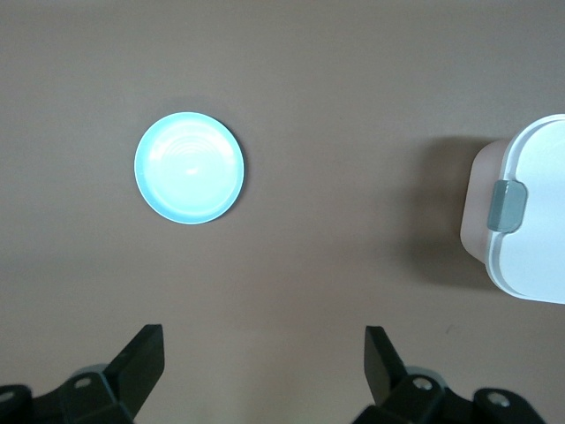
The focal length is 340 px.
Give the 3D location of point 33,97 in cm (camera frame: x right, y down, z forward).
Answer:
(-42.8, -20.1, 57.6)

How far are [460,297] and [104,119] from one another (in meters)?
0.689

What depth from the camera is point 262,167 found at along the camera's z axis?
0.579 metres

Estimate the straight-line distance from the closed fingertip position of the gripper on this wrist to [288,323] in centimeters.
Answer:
47.6

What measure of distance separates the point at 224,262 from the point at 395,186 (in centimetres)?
32.4

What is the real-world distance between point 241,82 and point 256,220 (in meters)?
0.230

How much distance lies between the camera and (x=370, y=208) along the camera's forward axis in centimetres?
58.3

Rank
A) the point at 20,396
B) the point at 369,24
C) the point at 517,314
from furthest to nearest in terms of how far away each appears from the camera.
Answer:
the point at 517,314
the point at 369,24
the point at 20,396

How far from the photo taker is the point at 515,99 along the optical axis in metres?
0.547

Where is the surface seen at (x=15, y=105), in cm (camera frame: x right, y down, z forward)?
(-46.0, -18.8, 57.9)

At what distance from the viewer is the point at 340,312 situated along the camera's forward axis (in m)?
0.614

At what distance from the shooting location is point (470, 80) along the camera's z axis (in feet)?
1.791

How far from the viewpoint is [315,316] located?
617 mm

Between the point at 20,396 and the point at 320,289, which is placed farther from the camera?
the point at 320,289

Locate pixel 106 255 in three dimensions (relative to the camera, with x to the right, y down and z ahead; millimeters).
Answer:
(-323, 72, 614)

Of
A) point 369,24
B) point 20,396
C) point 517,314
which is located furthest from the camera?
point 517,314

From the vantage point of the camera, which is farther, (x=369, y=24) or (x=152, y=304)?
(x=152, y=304)

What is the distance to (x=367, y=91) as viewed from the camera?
0.554 meters

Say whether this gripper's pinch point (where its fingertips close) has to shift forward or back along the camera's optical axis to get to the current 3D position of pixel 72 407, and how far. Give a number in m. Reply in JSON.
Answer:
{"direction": "back", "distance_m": 0.071}

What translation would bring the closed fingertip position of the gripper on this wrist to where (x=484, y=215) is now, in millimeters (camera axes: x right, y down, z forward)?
(291, -63, 314)

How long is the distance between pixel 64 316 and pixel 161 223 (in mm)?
265

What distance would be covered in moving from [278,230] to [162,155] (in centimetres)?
23.3

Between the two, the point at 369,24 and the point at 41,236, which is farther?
the point at 41,236

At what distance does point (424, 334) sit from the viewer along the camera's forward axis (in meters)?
0.615

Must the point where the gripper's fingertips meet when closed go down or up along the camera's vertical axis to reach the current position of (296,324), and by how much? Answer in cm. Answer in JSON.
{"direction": "down", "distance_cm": 13.5}

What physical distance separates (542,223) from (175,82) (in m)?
0.572

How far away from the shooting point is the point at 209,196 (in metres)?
0.585
